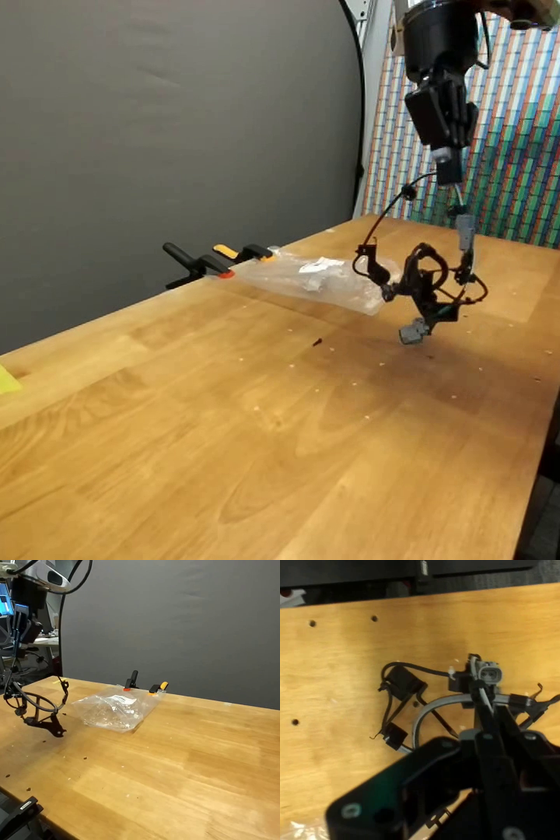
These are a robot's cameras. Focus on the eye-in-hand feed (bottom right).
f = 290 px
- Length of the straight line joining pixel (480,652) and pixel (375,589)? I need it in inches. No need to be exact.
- 7 in.
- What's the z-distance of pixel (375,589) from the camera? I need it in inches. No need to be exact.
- 17 in.
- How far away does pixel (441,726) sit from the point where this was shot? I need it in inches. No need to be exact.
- 17 in.
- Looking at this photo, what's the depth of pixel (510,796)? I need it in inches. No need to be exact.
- 3 in.
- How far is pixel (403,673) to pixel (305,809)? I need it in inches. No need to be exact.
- 9 in.
